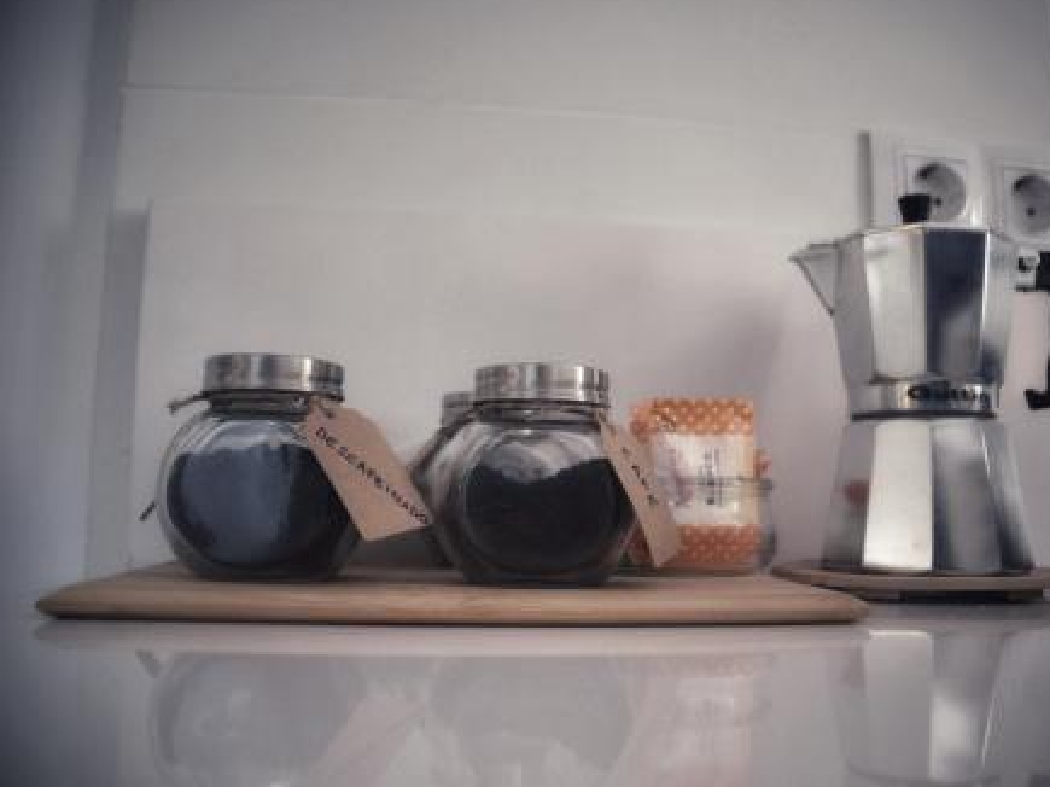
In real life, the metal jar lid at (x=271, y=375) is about 6.9 cm long.
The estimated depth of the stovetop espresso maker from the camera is 59.8 cm.
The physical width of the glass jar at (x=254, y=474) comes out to 11.1 cm.
